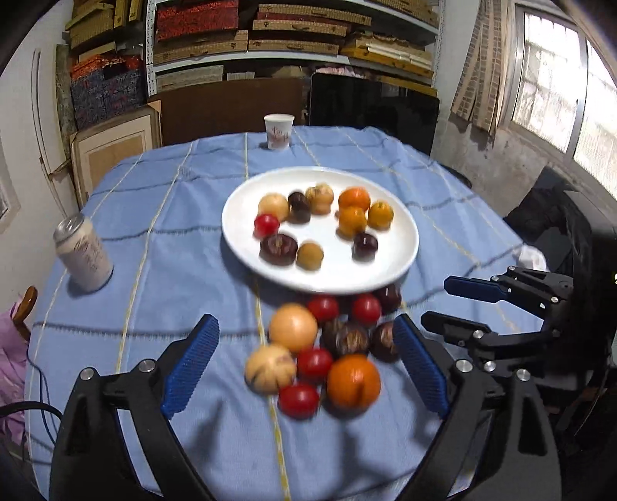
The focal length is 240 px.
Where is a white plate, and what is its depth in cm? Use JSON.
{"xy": [339, 275], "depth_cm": 26.4}
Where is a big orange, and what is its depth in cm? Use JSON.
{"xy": [354, 381], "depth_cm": 14.9}
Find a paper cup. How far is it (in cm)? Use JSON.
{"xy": [279, 124], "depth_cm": 49.1}
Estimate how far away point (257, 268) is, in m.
0.224
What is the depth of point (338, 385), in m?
0.150
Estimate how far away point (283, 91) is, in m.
1.126
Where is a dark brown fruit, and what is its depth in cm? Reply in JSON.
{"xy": [279, 249], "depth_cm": 25.6}
